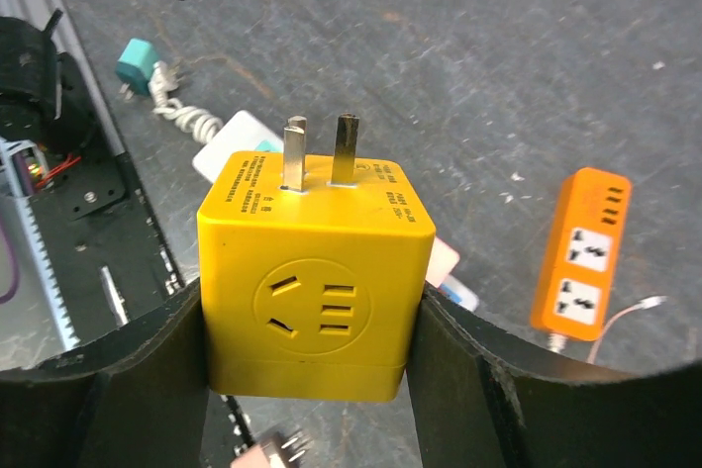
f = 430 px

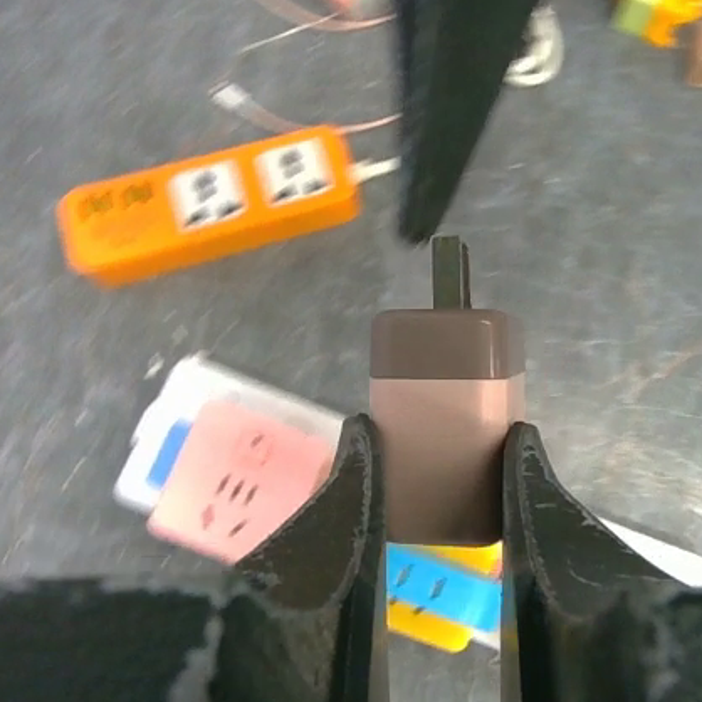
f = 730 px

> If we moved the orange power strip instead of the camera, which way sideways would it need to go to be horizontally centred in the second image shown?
Right.
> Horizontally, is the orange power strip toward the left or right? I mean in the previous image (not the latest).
Right.
